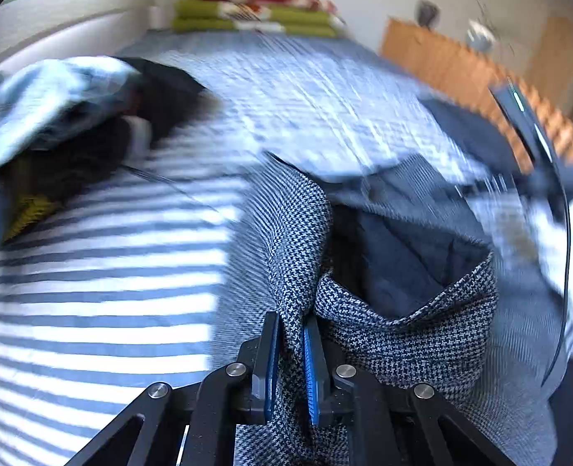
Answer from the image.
The estimated distance from the surface at <372, 169> to the surface at <78, 221> is 357 mm.
The estimated distance from the surface at <215, 80> to the surface at <85, 336> is 488 mm.
The estimated distance from the surface at <173, 165> to the surface at <478, 105> is 1050 mm.
From the lens, the surface at <78, 221> is about 199 mm away.
